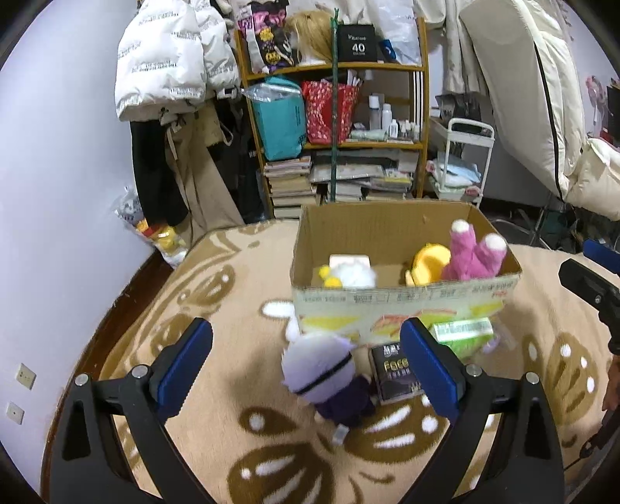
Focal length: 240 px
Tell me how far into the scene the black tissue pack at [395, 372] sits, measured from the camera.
21.1 centimeters

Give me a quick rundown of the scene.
An open cardboard box holding a few soft toys sits on a beige blanket with a brown floral pattern, with a doll-like plush and a couple of small boxes in front of it. Behind it there's a cluttered shelf with bags, bottles and stacks of books or magazines, plus jackets hanging on the left. Black gripper jaws with blue pads frame the bottom of the view.

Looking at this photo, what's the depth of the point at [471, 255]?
18.9 centimeters

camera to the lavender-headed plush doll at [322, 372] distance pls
19.5 centimeters

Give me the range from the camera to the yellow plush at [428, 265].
28.2 centimeters

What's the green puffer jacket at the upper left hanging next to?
The puffer jacket at the upper left is white, not green, and it hangs beside the shelf.

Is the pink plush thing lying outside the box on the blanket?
No, the pink plush is in the cardboard box, sticking up at its right end.

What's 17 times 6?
17 times 6 is 102.

